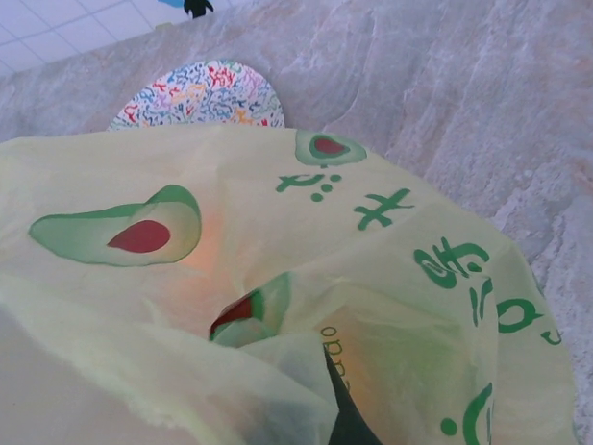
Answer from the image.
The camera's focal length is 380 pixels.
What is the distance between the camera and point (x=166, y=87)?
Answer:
46.0 cm
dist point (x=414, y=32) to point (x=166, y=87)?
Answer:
29.1 cm
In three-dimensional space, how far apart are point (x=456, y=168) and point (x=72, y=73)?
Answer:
56.3 cm
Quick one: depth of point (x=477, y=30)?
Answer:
34.6 cm
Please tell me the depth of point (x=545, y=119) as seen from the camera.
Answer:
29.6 cm
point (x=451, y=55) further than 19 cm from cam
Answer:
Yes
